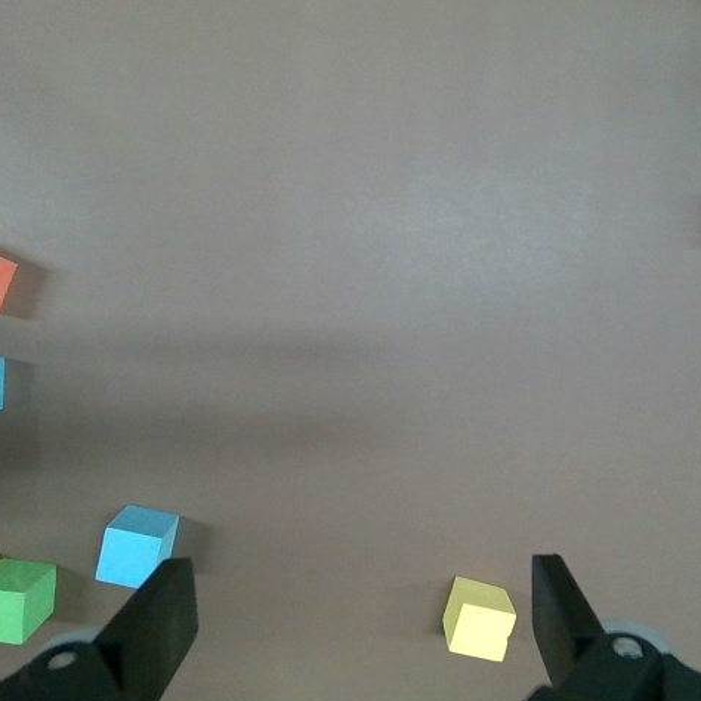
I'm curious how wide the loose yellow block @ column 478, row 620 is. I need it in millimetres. 78 millimeters
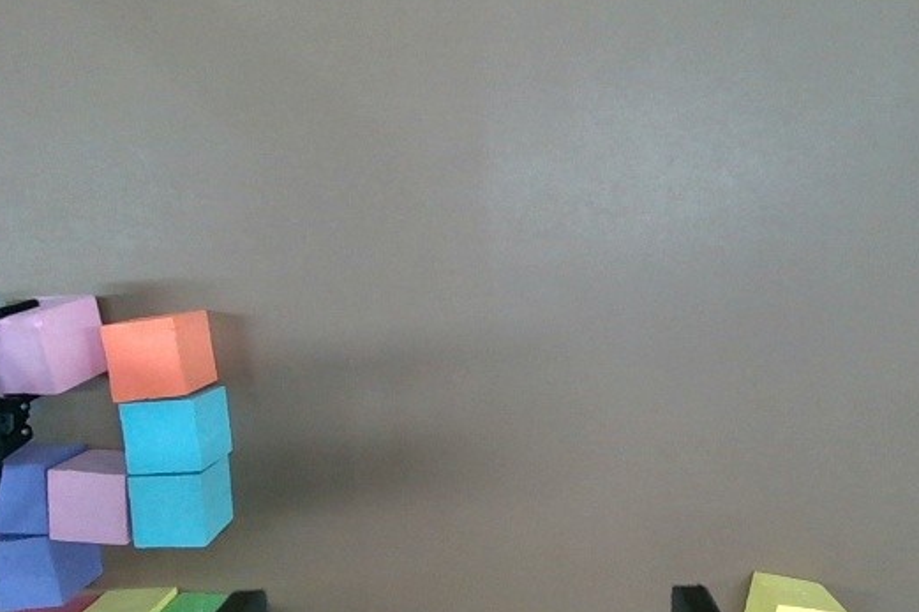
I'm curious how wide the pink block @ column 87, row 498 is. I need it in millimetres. 64 millimeters
